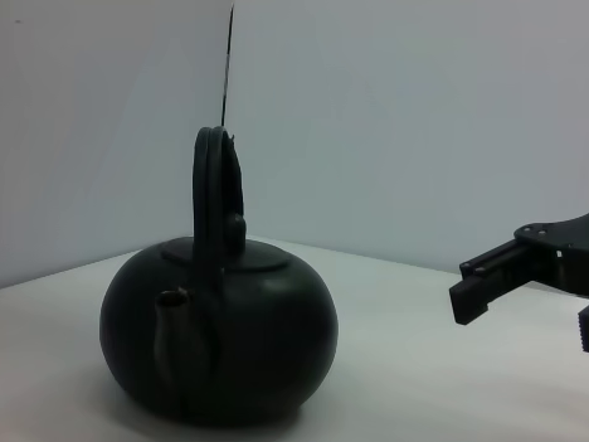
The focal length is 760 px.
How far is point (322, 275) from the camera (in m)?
0.737
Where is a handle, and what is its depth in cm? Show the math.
Location: (219, 227)
Opposite edges: (219, 127), (219, 291)
Apparent span = 291 - 127 = 164 px
Actual span: about 8.8 cm
Distance = focal length * actual span / apparent span = 760 * 8.8 / 164 = 40.8 cm
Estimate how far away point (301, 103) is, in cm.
82.3
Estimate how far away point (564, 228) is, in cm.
35.0
